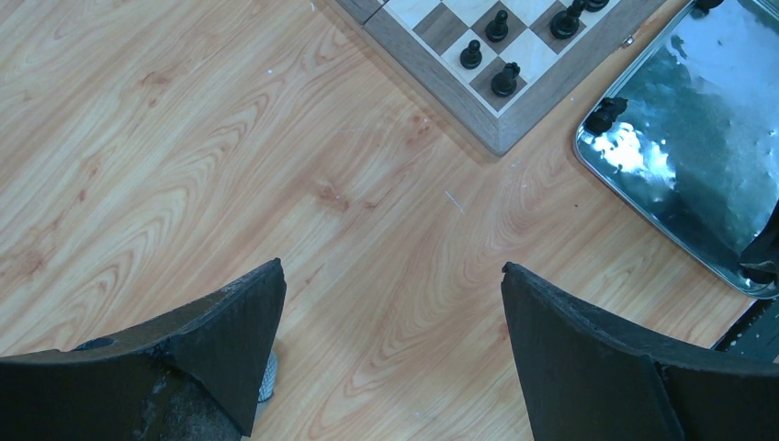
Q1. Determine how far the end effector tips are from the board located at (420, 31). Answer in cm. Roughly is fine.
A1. 22 cm

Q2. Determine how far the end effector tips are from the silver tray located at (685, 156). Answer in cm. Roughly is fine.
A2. 27 cm

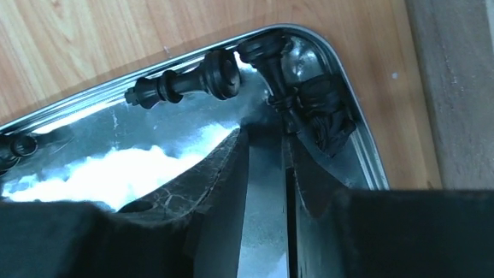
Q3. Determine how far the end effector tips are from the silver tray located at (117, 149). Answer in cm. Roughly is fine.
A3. 7 cm

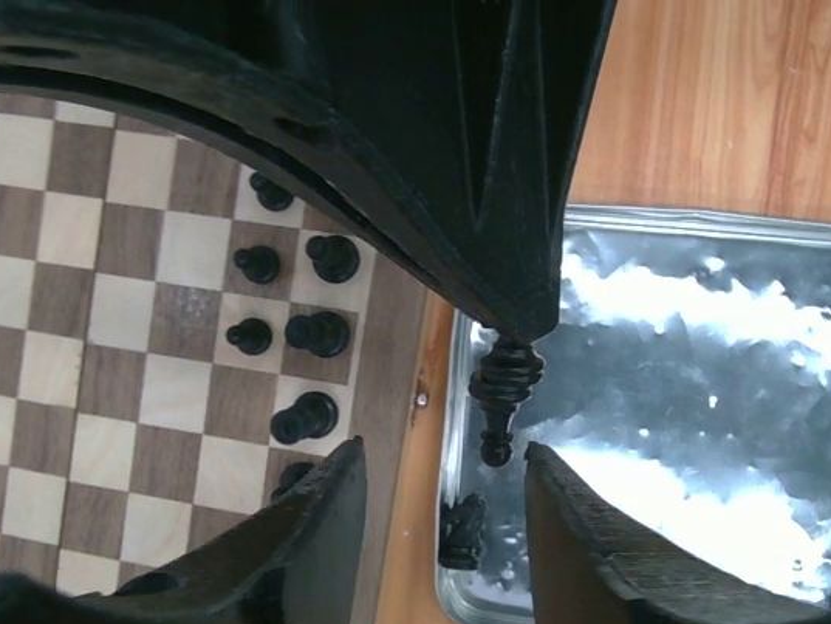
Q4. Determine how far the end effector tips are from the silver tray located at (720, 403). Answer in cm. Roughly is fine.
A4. 18 cm

